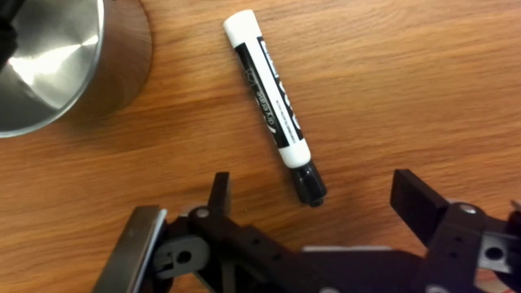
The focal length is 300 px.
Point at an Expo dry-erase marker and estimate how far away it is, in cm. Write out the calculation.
Position in the image: (278, 110)
Edges: (263, 115), (290, 104)
Size in pixels = √((290 − 263)² + (115 − 104)²) = 29 px
Actual size ≈ 1.7 cm
Depth = focal length × actual size ÷ size in pixels = 300 × 1.7 ÷ 29 = 17.6 cm
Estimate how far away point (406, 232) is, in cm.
20.3
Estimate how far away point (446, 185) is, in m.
0.197
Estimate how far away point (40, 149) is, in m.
0.198
